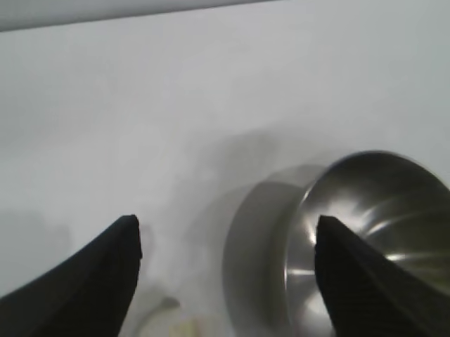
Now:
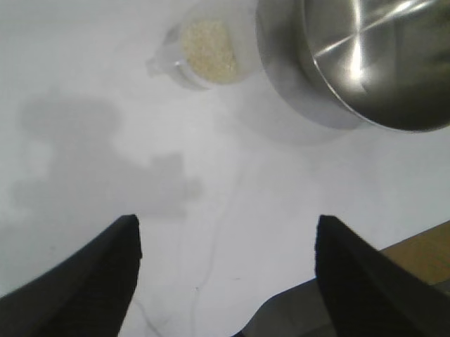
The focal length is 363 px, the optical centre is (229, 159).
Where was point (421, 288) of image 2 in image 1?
on the gripper
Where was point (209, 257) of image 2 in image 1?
out of view
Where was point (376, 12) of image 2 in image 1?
hidden
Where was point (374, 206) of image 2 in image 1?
out of view
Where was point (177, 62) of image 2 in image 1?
out of view
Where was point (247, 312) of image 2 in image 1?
out of view
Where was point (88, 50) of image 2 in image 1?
out of view
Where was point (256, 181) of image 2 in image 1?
out of view
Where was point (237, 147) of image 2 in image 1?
out of view
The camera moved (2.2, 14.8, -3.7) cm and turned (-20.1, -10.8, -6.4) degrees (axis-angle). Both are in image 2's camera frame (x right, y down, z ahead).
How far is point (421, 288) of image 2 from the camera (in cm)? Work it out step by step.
Same point in image 1: it moves with the camera, so can't triangulate
Estimated depth ≈ 7.9 cm
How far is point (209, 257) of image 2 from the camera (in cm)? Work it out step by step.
Same point in image 1: out of view, so can't triangulate
Estimated depth ≈ 37.9 cm
